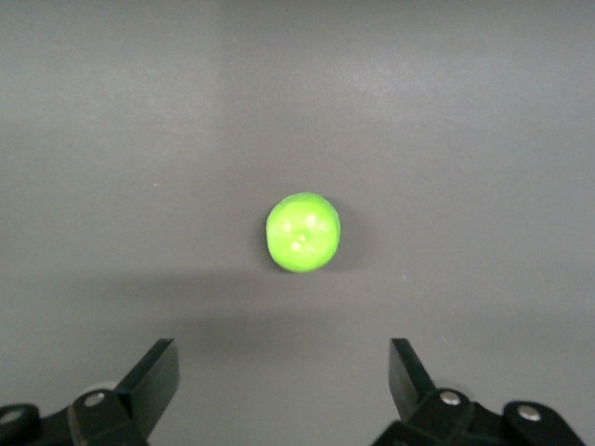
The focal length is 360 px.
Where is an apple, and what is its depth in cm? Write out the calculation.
Pixel: (303, 232)
Endpoints: (303, 193), (303, 272)
Apparent size = 272 - 193 = 79 px
Actual size ≈ 7.6 cm
Depth = focal length * actual size / apparent size = 360 * 7.6 / 79 = 34.6 cm
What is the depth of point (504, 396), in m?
0.41
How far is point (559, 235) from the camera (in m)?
0.38
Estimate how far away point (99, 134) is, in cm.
38.6
